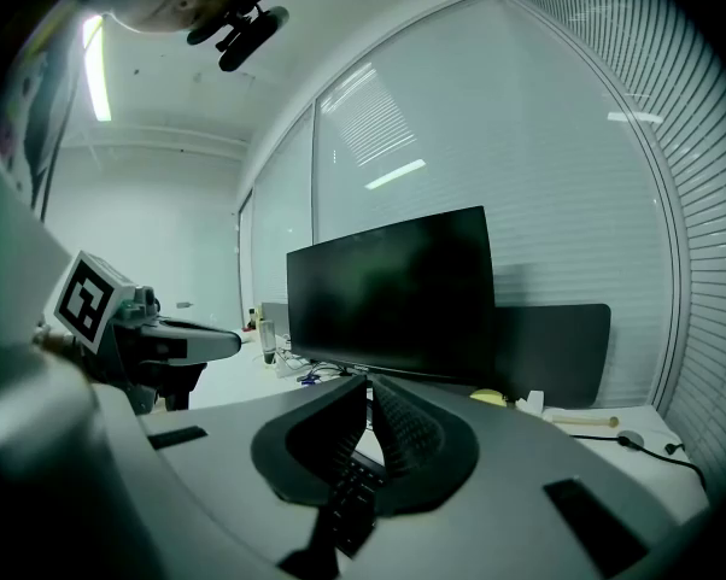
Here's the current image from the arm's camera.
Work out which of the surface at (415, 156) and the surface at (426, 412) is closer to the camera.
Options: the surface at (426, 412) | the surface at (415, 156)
the surface at (426, 412)

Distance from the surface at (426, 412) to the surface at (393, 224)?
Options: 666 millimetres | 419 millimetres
419 millimetres

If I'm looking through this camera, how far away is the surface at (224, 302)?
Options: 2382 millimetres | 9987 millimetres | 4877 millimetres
2382 millimetres

